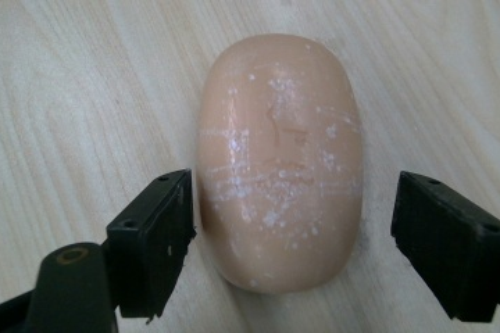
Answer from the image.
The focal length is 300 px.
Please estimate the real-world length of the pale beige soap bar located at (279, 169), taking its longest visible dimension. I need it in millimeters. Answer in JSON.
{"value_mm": 88}
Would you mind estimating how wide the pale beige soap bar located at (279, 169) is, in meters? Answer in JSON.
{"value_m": 0.054}
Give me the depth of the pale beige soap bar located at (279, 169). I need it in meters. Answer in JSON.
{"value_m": 0.094}
